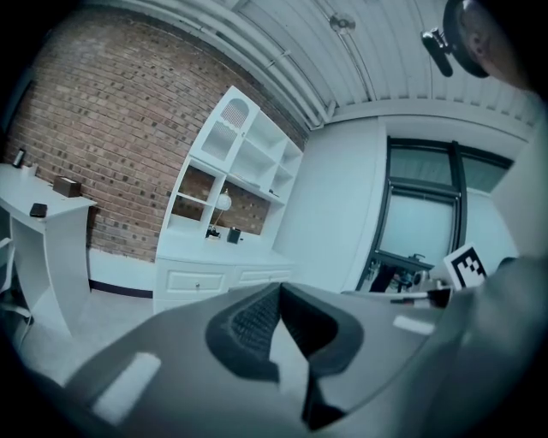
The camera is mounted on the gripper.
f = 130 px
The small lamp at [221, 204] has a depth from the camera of 35.8 inches.
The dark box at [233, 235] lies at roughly 40.9 inches from the camera.
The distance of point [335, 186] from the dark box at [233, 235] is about 46.5 inches.
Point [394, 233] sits 44.0 inches from the camera.
